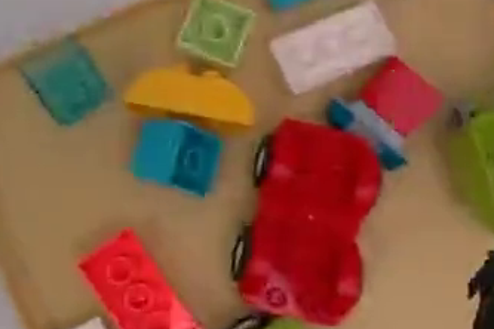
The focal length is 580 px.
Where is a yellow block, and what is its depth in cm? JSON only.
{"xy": [190, 100], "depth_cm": 28.6}
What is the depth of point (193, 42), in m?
0.304
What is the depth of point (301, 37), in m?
0.317
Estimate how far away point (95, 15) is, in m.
0.325
